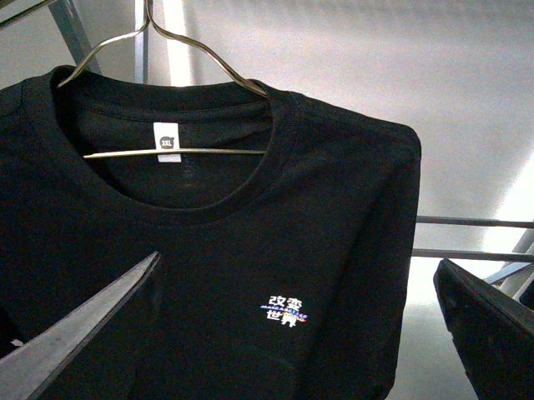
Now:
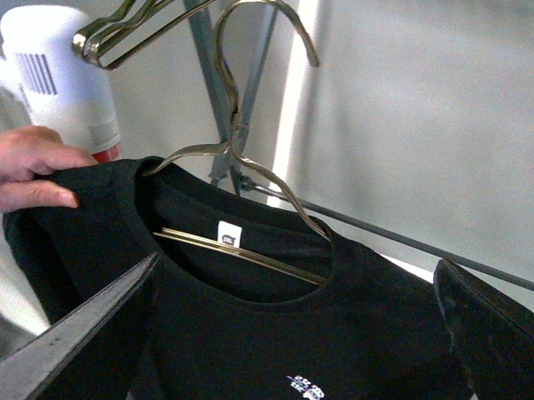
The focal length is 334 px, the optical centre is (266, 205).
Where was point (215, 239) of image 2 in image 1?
[153, 147]
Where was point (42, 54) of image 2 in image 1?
out of view
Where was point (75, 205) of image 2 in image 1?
out of view
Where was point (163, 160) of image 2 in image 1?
[74, 68]
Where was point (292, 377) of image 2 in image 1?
[266, 305]
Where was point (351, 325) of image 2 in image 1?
[307, 189]
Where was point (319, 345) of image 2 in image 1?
[283, 236]
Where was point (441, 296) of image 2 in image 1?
on the gripper
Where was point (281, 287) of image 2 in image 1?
[232, 176]
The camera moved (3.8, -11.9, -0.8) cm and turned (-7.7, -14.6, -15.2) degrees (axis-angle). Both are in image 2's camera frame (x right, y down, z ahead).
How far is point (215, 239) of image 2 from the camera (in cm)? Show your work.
In image 1: (153, 147)
Lens distortion: small
With the camera's turn undone = (153, 147) rotated by (7.7, 14.6, 15.2) degrees = (263, 87)
Disparity in y = 87 − 239 = -152 px
Pixels from centre = 87 − 205 = -118 px
Depth = (focal length × move down − pixels from centre × move ahead) / disparity = (334 × (-11.9) − (-118) × (-0.8)) / (-152) = (-3974.6 − 94.4) / (-152) = -4069 / (-152) = 26.8 cm
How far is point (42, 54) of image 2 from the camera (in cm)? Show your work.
In image 1: out of view, so can't triangulate
Depth by eye ≈ 38.1 cm
